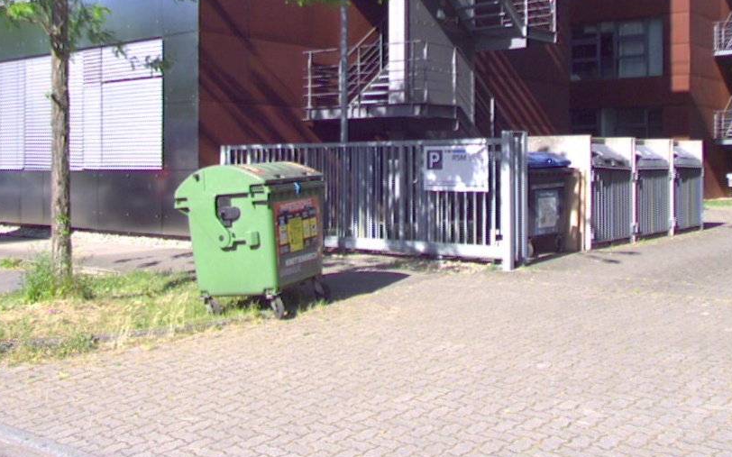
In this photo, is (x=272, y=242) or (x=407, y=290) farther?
(x=407, y=290)

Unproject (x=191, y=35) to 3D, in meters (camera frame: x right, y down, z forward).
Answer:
(-2.85, -3.06, 14.43)

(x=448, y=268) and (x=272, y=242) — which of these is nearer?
(x=272, y=242)

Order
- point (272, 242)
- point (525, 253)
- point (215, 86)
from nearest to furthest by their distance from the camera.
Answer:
point (272, 242) < point (525, 253) < point (215, 86)

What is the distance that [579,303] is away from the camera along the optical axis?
30.3 feet

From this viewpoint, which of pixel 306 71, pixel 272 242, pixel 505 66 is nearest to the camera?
pixel 272 242

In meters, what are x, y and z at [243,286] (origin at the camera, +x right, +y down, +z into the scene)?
(-1.13, 0.52, 8.32)

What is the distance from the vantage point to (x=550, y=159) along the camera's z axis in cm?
1290

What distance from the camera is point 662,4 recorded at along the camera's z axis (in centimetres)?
3270

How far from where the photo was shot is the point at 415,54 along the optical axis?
1663cm

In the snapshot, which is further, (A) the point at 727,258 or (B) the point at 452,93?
(B) the point at 452,93

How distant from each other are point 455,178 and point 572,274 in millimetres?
1941

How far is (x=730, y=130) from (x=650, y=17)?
5.88 meters

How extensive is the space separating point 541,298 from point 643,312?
4.00 ft

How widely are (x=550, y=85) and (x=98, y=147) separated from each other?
1268 cm

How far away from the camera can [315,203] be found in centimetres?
895

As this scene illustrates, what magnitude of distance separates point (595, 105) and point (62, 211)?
94.3 feet

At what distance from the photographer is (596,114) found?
3470cm

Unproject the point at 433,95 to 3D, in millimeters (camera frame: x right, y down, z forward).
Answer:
(1292, -2497, 17253)

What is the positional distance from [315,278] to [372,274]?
7.47 ft

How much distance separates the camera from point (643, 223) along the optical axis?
1501 cm

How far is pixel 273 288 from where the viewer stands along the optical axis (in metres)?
8.27

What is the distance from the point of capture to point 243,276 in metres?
8.31
